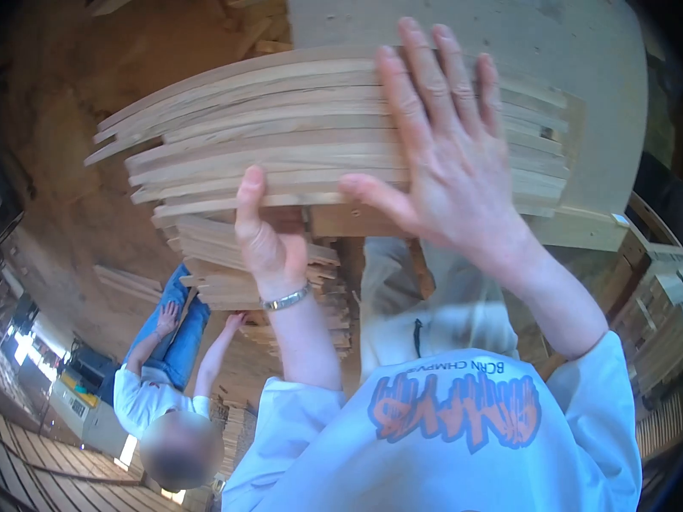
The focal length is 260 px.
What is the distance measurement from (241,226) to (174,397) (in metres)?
0.867

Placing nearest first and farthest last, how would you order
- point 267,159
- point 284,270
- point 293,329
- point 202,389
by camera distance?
1. point 267,159
2. point 284,270
3. point 293,329
4. point 202,389

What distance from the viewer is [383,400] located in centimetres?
24.5

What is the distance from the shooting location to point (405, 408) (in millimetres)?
225

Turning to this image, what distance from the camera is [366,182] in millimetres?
189

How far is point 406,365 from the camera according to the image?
11.74 inches

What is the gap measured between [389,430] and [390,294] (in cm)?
39.4

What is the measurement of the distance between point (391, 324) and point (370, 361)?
8.7cm

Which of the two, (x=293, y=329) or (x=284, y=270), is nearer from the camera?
(x=284, y=270)

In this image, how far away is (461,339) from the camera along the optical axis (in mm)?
415

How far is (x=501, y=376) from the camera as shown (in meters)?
0.227

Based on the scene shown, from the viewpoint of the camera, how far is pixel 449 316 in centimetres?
45.6

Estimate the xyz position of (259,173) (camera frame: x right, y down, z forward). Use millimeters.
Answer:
(-66, -68, 200)

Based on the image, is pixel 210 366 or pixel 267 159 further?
pixel 210 366

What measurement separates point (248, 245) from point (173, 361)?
1.100m

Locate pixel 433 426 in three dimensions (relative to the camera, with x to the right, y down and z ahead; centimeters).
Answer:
(8.4, 14.8, 18.4)

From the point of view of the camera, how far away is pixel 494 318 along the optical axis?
1.377 feet

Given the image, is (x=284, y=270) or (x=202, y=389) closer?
(x=284, y=270)

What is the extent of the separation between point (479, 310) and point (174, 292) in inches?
45.98

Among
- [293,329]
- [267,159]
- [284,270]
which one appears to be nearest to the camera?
[267,159]

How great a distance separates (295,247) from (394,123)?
155 millimetres

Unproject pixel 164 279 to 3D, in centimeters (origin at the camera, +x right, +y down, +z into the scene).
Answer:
(-132.4, 16.2, 163.9)

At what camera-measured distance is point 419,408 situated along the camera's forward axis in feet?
0.705
